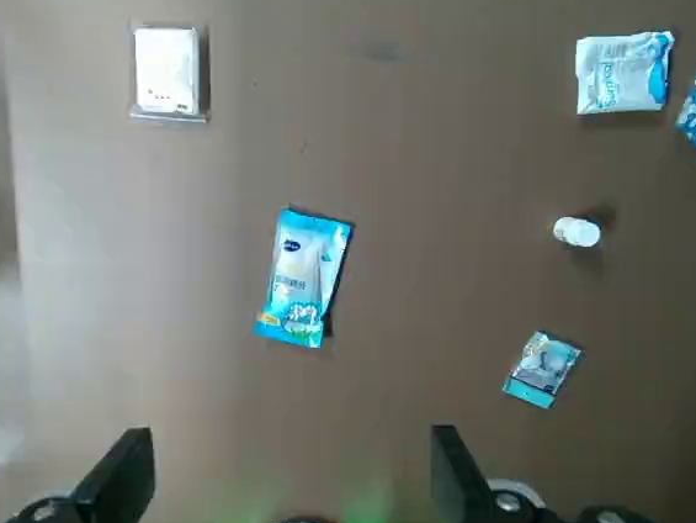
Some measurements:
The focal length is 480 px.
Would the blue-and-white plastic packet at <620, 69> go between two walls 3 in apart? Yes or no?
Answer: no
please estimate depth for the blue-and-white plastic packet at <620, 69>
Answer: 0.583 m
